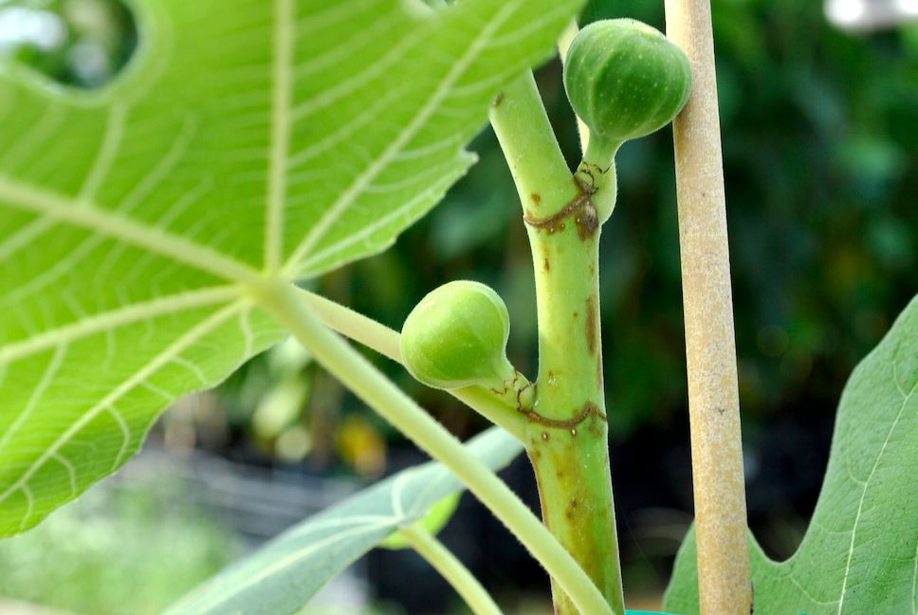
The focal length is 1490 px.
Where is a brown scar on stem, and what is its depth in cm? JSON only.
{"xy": [567, 421], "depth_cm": 25.9}
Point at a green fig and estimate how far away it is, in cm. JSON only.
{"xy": [625, 80], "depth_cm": 26.1}
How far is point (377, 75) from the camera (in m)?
0.22
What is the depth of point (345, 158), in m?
0.23
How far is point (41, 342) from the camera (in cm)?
23.7
